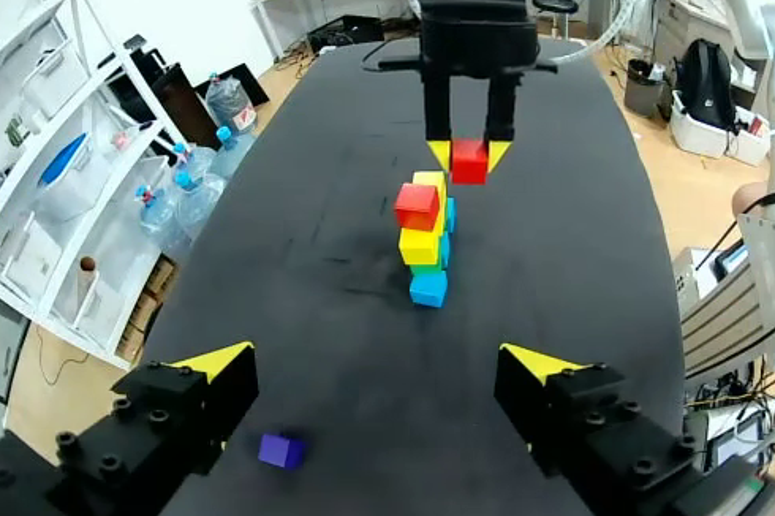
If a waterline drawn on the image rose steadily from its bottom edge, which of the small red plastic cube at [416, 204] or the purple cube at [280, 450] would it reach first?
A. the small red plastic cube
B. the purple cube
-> B
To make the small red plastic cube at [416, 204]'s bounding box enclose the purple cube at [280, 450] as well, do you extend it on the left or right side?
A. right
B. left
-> B
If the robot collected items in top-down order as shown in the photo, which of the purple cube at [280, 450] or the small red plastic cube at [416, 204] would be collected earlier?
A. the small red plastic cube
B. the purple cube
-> A
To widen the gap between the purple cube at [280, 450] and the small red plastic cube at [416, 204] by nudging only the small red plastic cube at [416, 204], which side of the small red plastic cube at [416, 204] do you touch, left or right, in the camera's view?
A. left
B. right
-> A
